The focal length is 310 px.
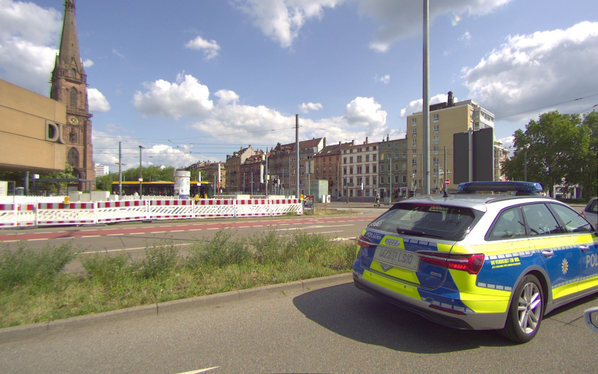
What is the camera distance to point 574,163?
65631 millimetres

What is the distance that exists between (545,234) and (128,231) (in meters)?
11.8

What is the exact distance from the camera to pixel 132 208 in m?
21.6

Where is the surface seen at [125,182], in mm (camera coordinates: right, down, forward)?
(-21220, -799, 37016)

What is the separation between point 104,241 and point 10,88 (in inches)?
656

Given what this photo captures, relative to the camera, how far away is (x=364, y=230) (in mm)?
3694

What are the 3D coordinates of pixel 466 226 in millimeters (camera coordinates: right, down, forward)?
(1611, 348, 2990)

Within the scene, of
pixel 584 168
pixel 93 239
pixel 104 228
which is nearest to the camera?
pixel 93 239

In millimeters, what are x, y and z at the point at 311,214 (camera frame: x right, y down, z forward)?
(656, 1491, 18685)

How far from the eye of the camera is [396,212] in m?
4.09

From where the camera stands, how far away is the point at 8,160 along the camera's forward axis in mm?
18218

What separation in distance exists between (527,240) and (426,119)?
5386mm

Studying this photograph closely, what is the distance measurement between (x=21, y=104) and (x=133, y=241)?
17.1 m

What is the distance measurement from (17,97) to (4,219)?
26.5 feet

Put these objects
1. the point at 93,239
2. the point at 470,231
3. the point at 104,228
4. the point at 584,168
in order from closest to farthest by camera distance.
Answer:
the point at 470,231
the point at 93,239
the point at 104,228
the point at 584,168

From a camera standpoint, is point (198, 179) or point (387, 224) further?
point (198, 179)

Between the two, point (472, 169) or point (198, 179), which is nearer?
point (472, 169)

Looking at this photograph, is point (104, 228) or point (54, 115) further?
point (54, 115)

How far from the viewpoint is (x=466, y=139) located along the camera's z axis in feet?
31.3

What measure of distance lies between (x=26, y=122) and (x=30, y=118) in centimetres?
39

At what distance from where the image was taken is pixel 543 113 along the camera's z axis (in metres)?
67.9

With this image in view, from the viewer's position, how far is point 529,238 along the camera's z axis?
3388 millimetres

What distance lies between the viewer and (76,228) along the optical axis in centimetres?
1172
